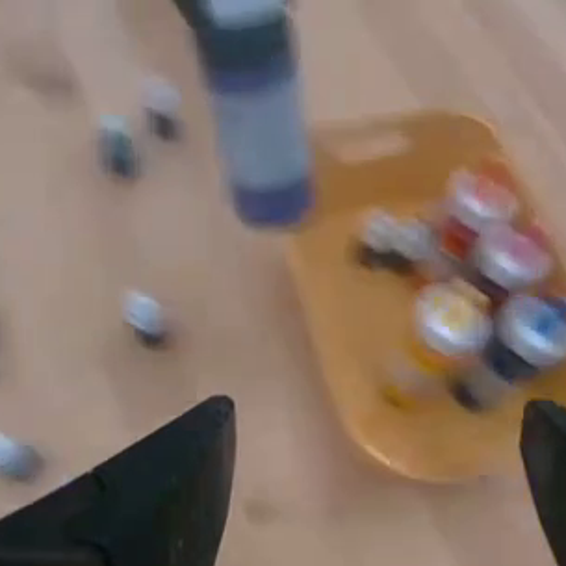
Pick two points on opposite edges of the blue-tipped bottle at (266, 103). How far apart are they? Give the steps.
True size ≈ 3.0 cm
Edges: (216, 118), (298, 94)
Apparent size = √((298 − 216)² + (118 − 94)²) = 85 px
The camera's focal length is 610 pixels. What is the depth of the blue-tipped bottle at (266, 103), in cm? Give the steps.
Distance from the camera = focal length × true size / apparent size = 610 × 3.0 / 85 = 21.5 cm
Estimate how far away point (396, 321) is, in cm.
38.8
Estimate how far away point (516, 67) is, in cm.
49.8
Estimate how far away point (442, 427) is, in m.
0.363
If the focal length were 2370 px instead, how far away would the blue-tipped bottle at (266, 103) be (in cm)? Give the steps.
Distance from the camera = focal length × true size / apparent size = 2370 × 3.0 / 85 = 83.6 cm
